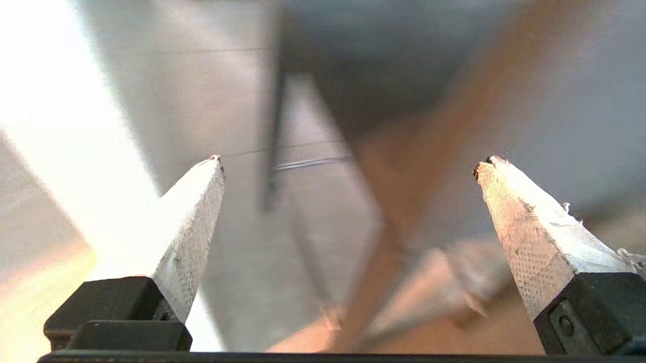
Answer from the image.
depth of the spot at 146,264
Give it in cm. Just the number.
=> 7.3
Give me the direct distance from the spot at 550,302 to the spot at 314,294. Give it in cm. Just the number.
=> 76.0
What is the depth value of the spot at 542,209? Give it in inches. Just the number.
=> 3.6
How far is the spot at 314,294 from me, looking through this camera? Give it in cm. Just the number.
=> 79.7
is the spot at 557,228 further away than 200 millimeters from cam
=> No
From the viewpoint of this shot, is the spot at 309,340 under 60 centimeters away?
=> No
